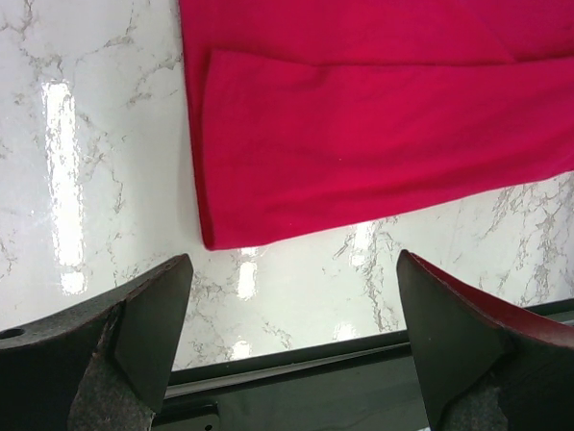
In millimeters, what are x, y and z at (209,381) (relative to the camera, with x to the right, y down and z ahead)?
(-67, 143, 327)

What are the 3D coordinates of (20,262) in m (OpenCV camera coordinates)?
(-0.171, 0.030, 0.244)

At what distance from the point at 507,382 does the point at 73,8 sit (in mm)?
265

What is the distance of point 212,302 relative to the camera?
305 millimetres

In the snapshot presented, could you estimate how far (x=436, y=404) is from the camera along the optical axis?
0.349ft

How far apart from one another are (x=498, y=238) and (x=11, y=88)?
1.478ft

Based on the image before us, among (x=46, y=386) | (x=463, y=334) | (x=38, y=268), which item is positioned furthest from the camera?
(x=38, y=268)

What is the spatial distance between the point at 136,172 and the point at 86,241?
0.058 m

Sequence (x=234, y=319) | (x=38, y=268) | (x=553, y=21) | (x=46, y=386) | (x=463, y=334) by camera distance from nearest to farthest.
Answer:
(x=46, y=386)
(x=463, y=334)
(x=38, y=268)
(x=234, y=319)
(x=553, y=21)

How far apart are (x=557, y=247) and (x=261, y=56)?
17.20 inches

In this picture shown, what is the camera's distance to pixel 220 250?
29.4 cm

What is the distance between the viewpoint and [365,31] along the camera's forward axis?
280 millimetres

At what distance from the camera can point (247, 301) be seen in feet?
1.039

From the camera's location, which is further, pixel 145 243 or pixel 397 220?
pixel 397 220

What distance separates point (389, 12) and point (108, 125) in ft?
0.718

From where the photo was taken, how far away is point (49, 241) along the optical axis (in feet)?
0.810

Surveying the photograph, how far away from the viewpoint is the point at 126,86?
23.6 cm

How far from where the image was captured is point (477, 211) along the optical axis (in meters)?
0.387

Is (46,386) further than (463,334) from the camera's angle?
No

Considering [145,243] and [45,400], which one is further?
[145,243]

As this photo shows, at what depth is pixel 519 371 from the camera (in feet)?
0.216

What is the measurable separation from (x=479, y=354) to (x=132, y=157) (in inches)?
9.16

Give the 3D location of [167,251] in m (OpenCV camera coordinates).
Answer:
(-0.087, 0.026, 0.278)
